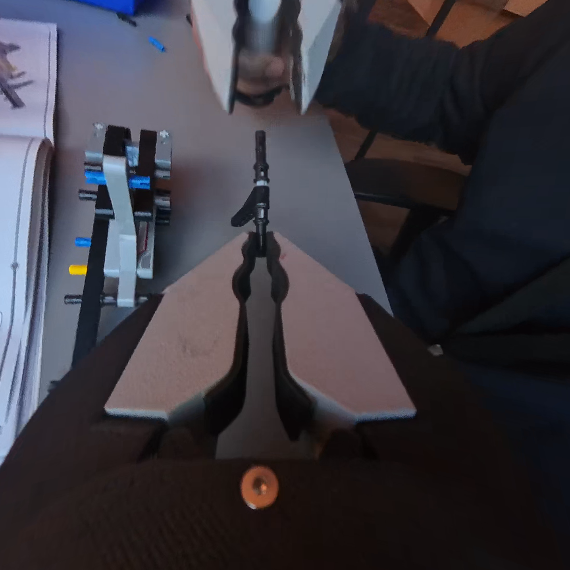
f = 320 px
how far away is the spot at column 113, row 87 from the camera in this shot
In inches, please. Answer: 10.6 in
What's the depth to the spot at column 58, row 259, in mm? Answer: 175 mm
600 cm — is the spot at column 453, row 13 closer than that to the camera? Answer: yep
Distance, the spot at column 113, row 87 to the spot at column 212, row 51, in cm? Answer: 18.7 cm
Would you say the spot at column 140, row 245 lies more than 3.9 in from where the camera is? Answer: yep
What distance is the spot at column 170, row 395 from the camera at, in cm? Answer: 6.7 cm
